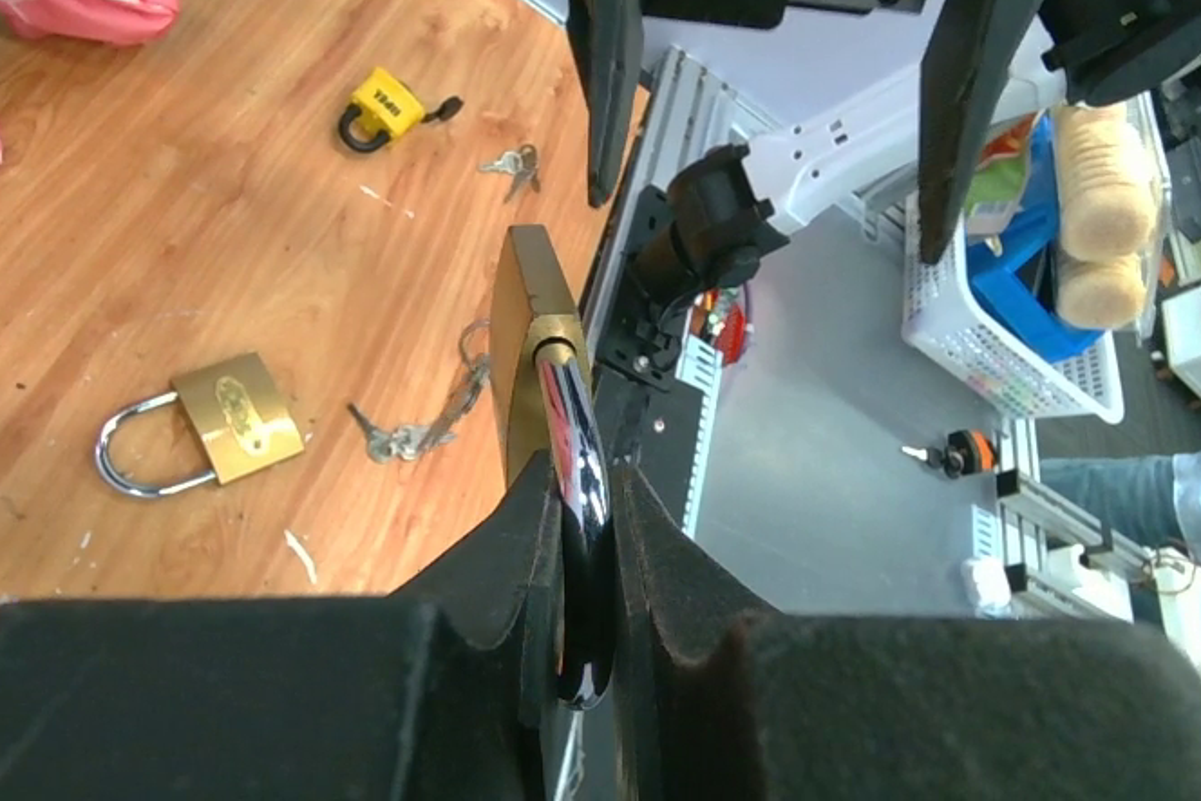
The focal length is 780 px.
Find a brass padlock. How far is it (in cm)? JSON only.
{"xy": [228, 395], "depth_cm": 44.4}
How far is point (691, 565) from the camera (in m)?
0.091
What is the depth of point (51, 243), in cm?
43.7
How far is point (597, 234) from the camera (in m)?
0.669
